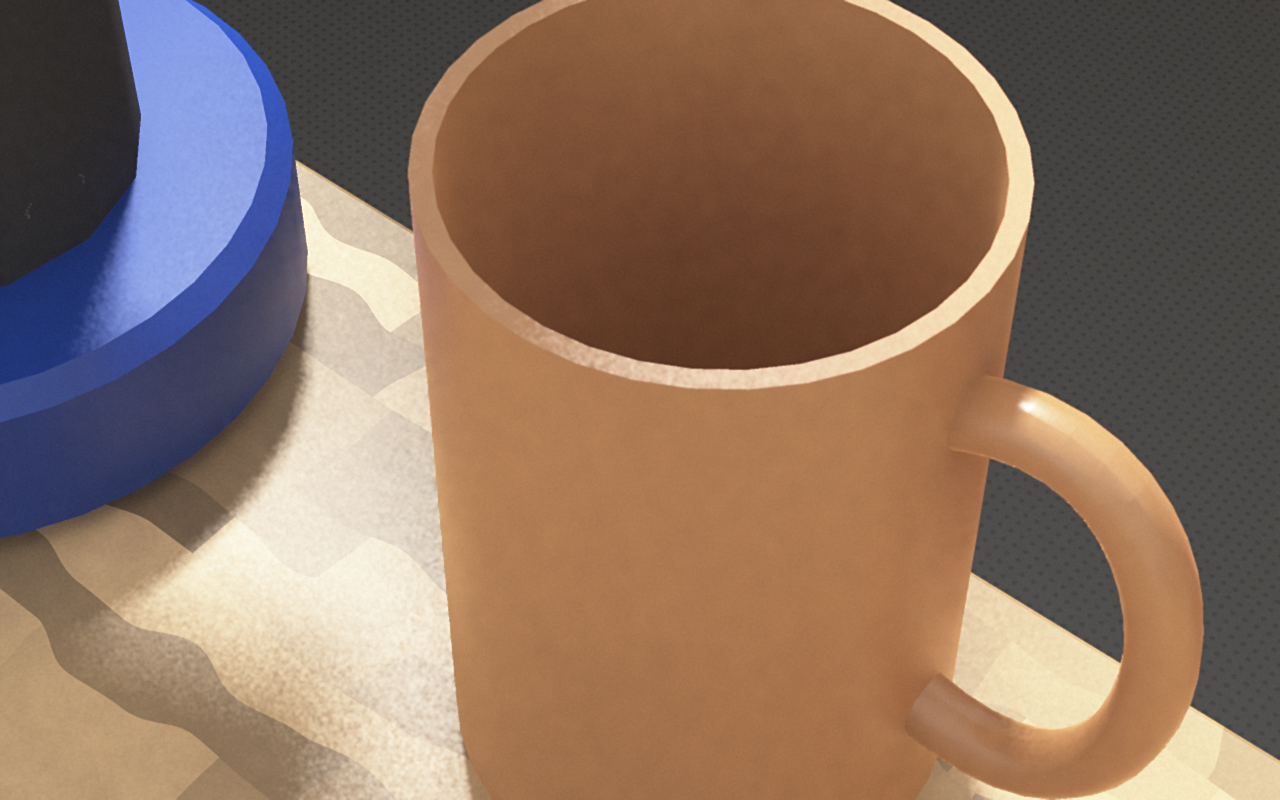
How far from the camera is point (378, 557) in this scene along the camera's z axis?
406 mm

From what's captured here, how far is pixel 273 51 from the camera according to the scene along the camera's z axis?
1914mm

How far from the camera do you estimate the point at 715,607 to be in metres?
0.310

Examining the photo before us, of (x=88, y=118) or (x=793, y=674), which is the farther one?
(x=88, y=118)

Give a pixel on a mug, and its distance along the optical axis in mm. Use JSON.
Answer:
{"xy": [762, 499], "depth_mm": 295}

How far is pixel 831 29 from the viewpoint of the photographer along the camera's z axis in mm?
331

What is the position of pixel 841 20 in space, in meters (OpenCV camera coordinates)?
(0.027, -0.051, 0.329)

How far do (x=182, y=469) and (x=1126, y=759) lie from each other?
175 mm

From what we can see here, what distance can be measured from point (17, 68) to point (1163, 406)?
136.8 cm

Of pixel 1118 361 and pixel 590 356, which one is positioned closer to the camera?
pixel 590 356

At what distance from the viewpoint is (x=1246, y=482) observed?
1620 millimetres

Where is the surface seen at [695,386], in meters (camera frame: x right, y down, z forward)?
(0.006, -0.002, 0.280)

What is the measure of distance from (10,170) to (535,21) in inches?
4.19

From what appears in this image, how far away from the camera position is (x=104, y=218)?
410 mm

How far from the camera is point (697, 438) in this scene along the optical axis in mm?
286

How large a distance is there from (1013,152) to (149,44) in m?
0.193

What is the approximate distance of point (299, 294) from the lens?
437mm

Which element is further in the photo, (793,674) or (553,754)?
(553,754)
